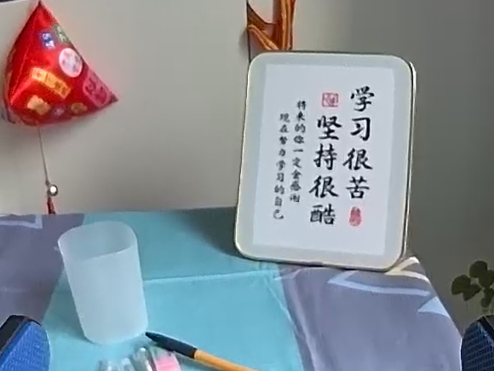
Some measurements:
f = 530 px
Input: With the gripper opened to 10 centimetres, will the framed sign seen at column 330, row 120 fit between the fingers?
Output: No
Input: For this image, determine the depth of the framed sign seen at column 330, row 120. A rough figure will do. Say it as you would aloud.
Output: Fifty-nine centimetres
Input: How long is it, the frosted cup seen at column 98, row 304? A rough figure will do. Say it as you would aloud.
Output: Twelve centimetres
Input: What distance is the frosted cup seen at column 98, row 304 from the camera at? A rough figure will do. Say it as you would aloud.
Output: Forty-five centimetres
